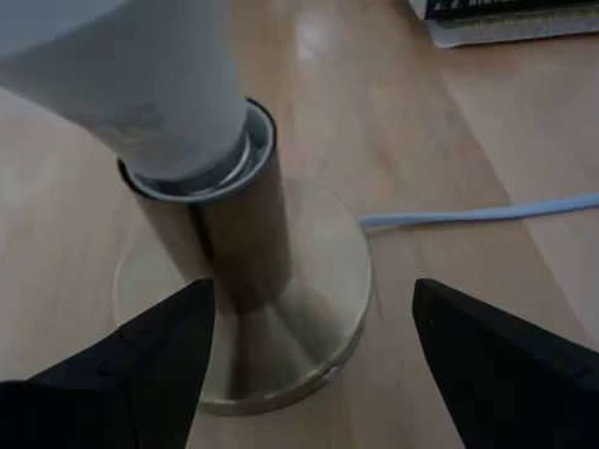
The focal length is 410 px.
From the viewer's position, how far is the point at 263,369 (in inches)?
5.28

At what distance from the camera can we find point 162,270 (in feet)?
0.542

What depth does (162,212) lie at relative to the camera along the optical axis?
0.095m

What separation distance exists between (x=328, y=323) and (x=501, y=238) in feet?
0.284

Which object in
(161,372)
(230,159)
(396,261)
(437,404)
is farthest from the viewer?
(396,261)

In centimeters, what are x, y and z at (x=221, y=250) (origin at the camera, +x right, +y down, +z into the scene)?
(-2.1, 0.7, 10.9)

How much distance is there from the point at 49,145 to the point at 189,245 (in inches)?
7.01

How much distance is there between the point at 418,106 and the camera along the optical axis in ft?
0.751

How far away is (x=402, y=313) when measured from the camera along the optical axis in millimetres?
161

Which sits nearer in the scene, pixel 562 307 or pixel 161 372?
pixel 161 372

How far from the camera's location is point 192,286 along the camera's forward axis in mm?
98

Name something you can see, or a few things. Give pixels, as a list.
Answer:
- brass socket (243,299)

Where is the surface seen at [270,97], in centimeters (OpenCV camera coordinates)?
(-1.8, -7.6, 24.3)

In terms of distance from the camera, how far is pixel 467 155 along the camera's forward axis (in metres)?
0.204

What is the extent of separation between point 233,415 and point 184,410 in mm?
64

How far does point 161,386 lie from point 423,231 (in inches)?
5.51

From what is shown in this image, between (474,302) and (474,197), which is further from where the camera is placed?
(474,197)

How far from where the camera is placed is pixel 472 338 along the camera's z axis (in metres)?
0.081
